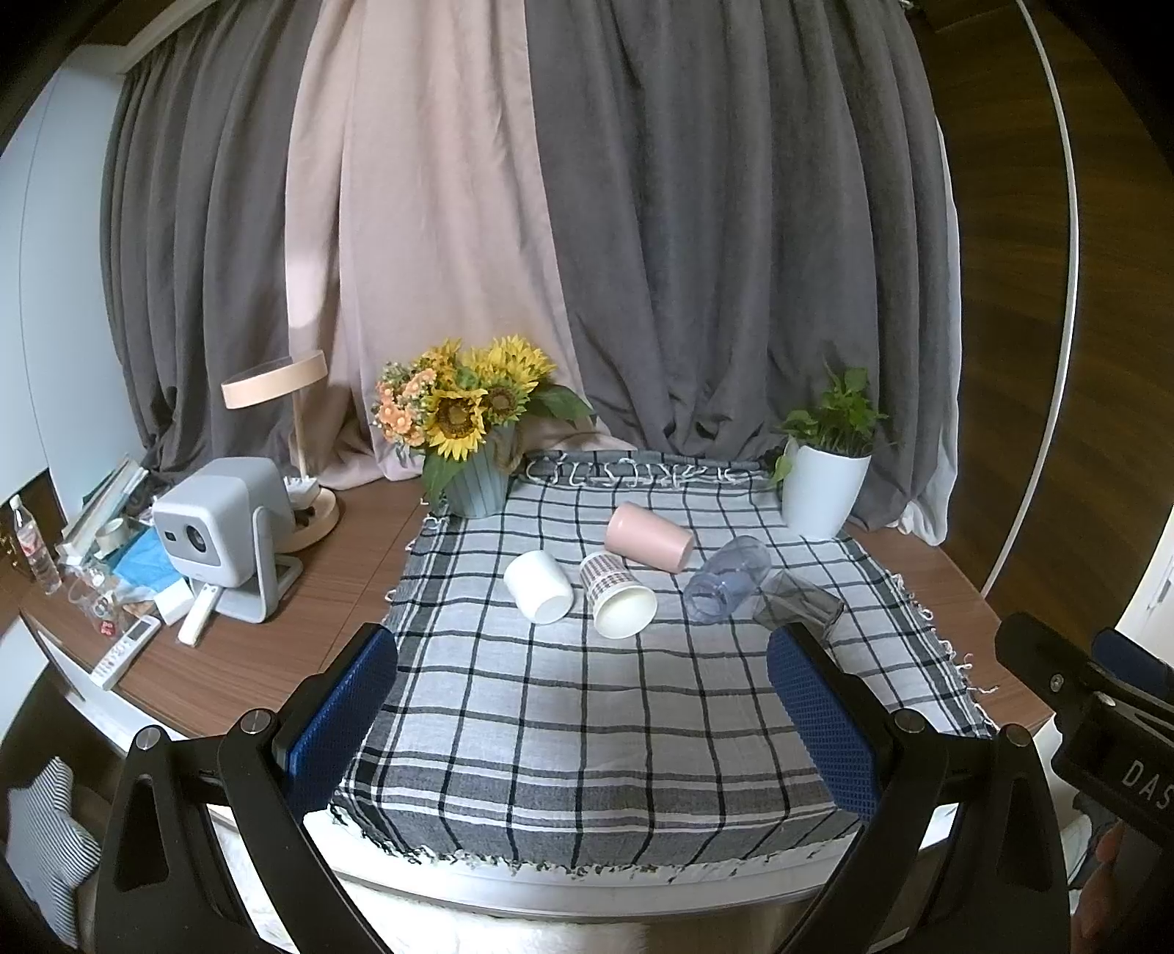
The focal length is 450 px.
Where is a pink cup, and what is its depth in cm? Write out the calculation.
Position in the image: (648, 537)
Edges: (609, 522), (690, 557)
Apparent size = sqrt((690 - 609)^2 + (557 - 522)^2) = 88 px
Real size ≈ 11.7 cm
Distance = focal length * real size / apparent size = 450 * 11.7 / 88 = 59.8 cm
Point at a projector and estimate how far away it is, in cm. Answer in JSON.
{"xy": [220, 527], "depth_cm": 39.6}
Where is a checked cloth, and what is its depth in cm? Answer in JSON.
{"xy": [587, 732], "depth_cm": 38.6}
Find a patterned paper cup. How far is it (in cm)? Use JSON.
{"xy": [617, 596], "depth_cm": 48.5}
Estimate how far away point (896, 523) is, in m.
0.69
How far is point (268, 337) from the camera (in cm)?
70.4
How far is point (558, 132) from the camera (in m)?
0.55
